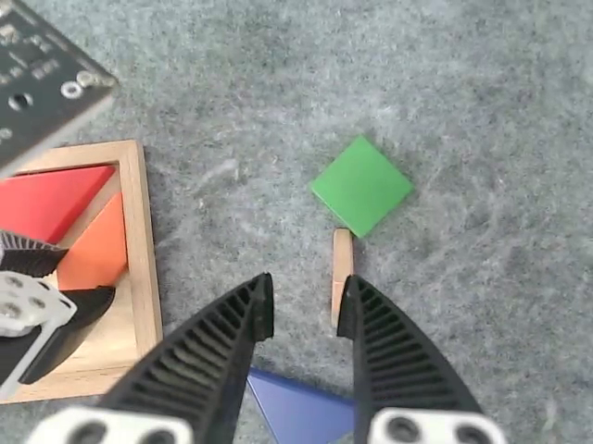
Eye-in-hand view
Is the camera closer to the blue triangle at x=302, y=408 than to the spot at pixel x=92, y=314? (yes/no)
No
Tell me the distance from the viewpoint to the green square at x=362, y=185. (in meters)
Approximately 0.198 meters
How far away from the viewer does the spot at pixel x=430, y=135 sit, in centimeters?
Approximately 20.5 centimeters
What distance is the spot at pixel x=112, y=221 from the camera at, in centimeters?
Approximately 20.3 centimeters
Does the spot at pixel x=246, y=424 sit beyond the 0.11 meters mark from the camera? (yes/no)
Yes
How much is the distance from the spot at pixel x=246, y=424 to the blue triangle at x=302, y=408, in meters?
Approximately 0.031 meters
